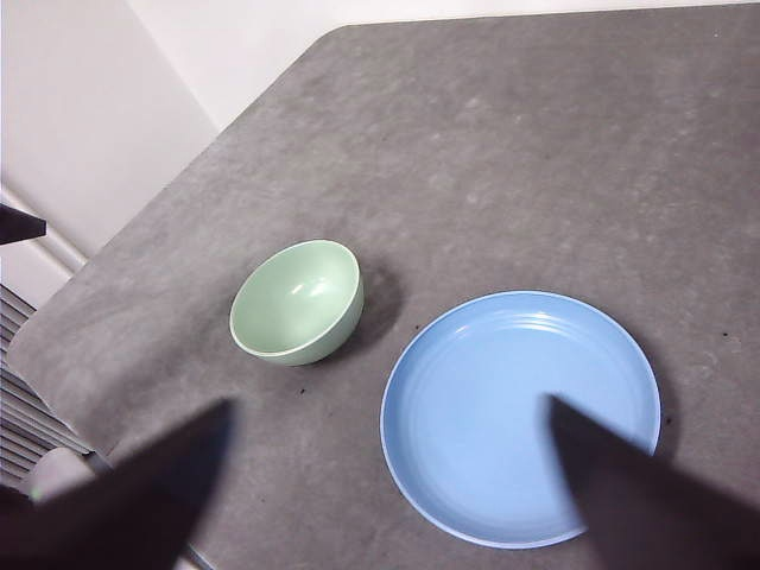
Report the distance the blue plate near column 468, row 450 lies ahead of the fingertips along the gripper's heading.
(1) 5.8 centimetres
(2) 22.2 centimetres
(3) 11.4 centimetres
(2) 22.2 centimetres

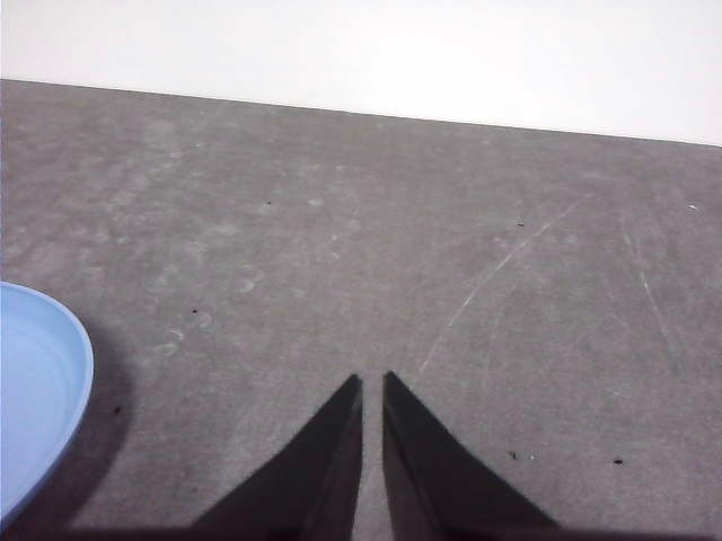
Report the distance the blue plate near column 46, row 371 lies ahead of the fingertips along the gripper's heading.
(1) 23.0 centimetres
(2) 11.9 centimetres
(2) 11.9 centimetres

